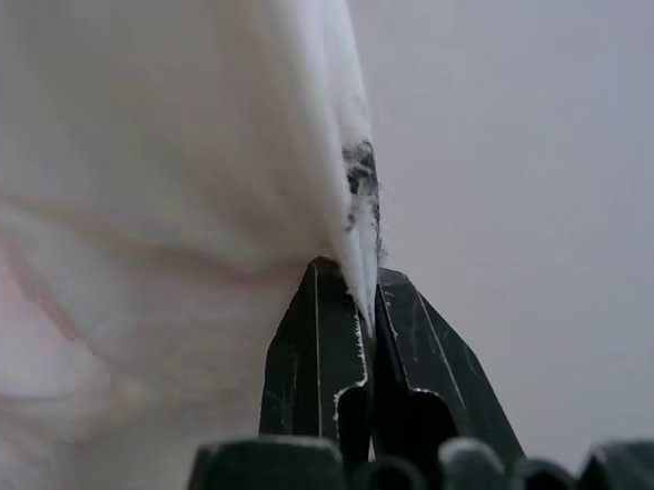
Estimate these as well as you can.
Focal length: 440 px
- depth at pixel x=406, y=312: 6.9 centimetres
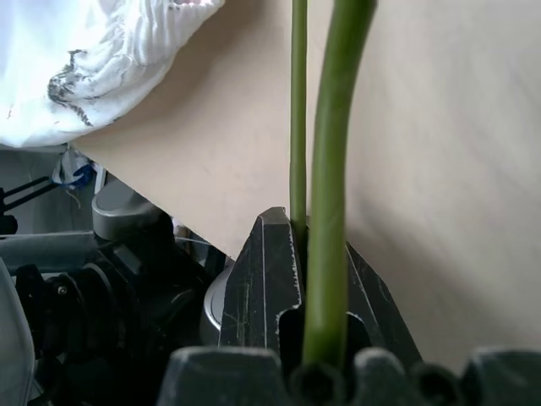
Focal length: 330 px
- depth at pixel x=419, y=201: 9.6 centimetres
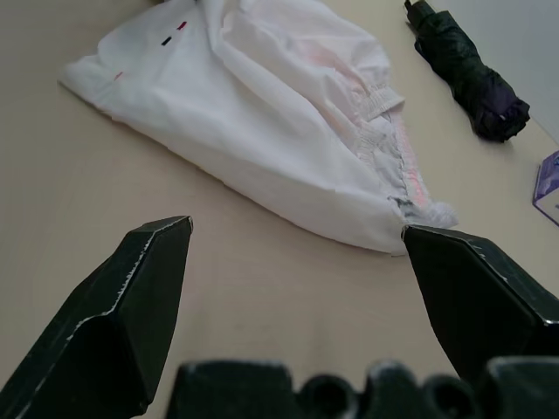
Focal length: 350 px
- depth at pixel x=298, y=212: 25.0 centimetres
